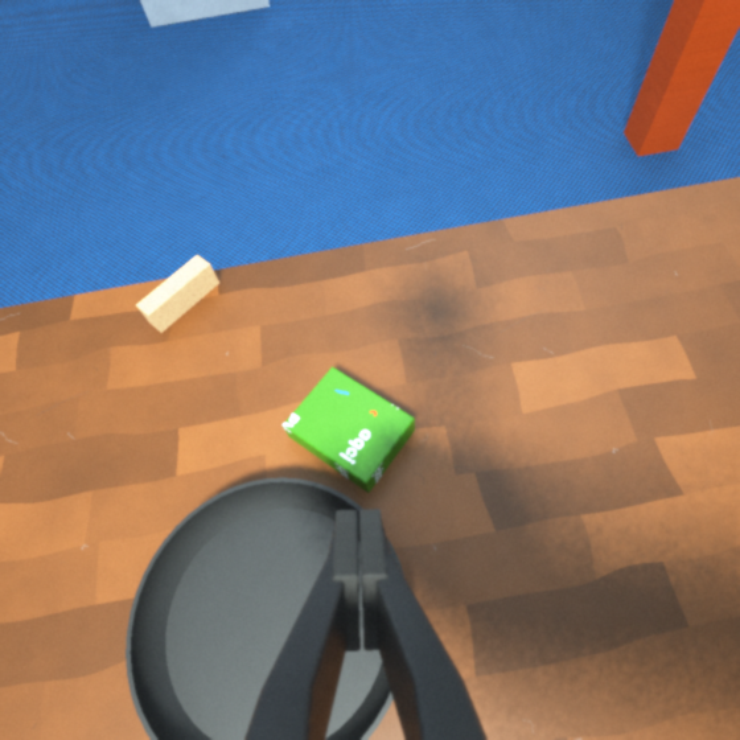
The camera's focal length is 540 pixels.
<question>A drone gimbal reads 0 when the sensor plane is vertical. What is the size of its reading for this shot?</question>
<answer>~61°</answer>
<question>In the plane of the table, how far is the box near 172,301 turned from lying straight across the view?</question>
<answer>~49°</answer>
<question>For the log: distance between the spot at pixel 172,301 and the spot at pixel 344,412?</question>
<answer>~0.151 m</answer>
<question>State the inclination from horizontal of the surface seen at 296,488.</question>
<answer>~69°</answer>
